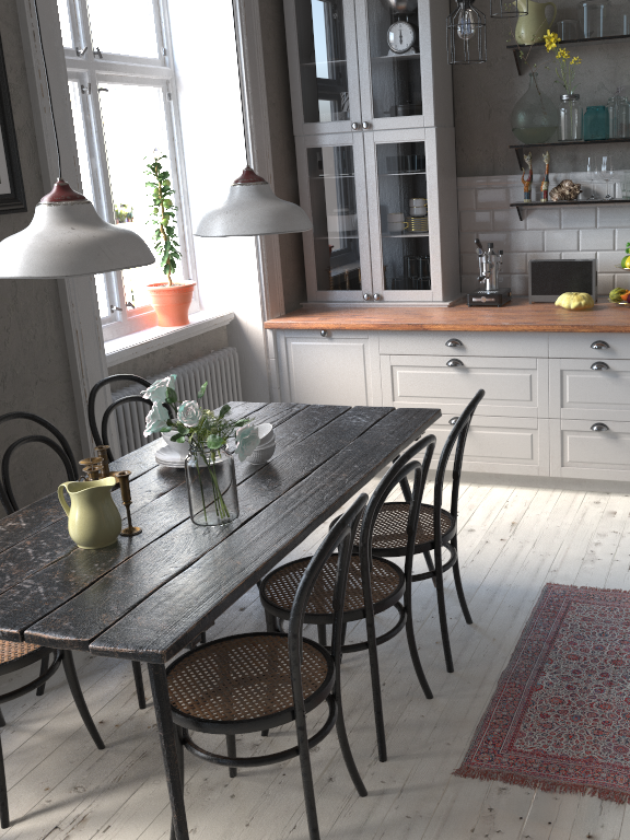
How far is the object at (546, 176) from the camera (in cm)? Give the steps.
Opposite edges: (545, 151), (544, 202)
True size ≈ 27.2 cm
Apparent size = √((545 - 544)² + (202 - 151)²) = 51 px
Focal length ≈ 970 px
Depth = focal length × true size / apparent size = 970 × 27.2 / 51 = 517.3 cm
